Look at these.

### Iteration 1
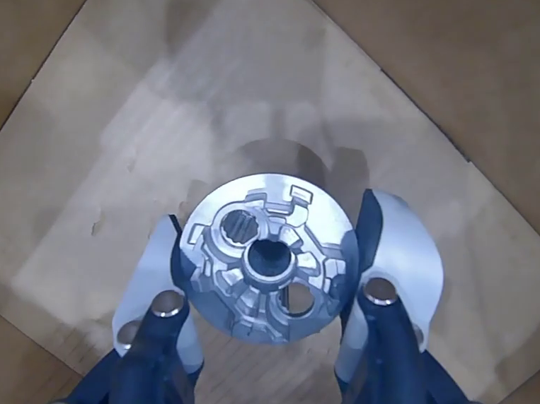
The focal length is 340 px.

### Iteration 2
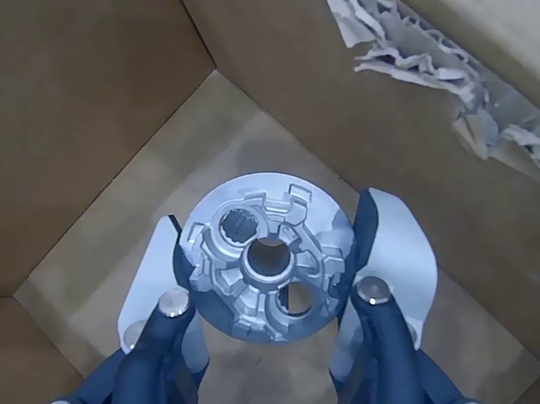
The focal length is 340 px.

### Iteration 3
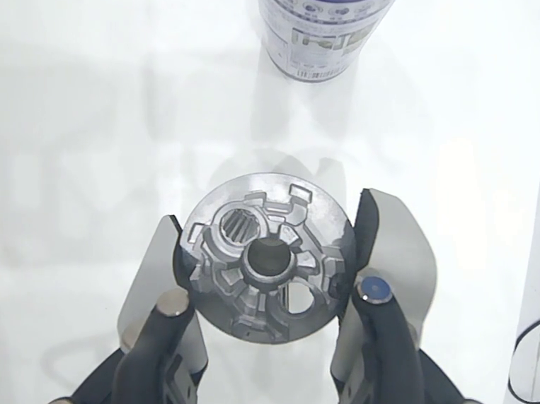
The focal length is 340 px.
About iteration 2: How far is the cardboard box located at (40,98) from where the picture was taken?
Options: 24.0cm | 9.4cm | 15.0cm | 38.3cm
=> 15.0cm
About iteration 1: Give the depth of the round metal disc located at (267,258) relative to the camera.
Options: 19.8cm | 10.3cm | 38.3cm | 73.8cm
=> 10.3cm
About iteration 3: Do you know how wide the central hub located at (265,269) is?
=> 1.2cm
